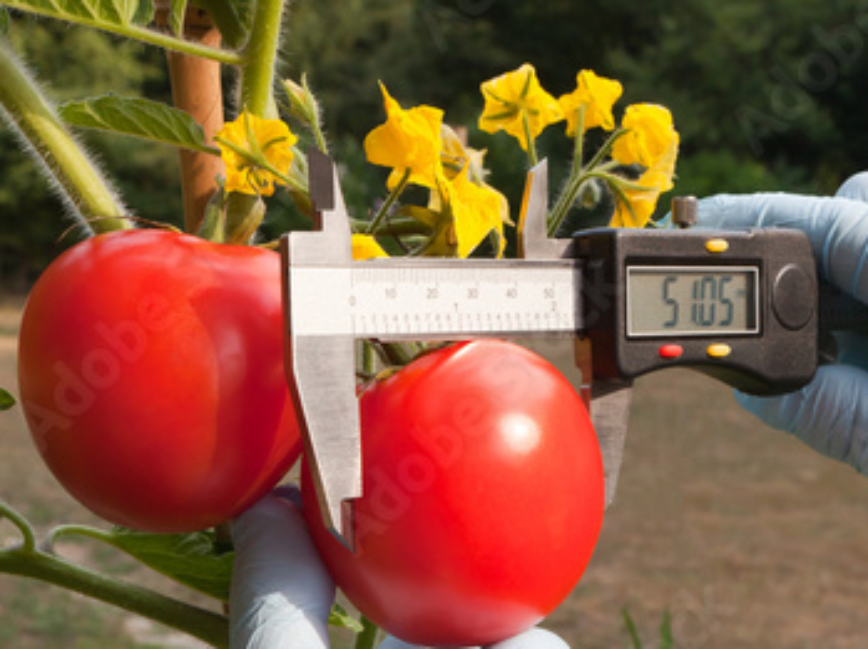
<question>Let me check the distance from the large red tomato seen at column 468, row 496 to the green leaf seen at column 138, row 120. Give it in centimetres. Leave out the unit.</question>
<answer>11.5</answer>
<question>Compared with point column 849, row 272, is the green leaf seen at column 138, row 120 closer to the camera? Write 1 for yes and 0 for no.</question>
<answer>1</answer>
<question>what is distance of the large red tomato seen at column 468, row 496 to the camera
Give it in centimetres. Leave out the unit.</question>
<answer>40.3</answer>
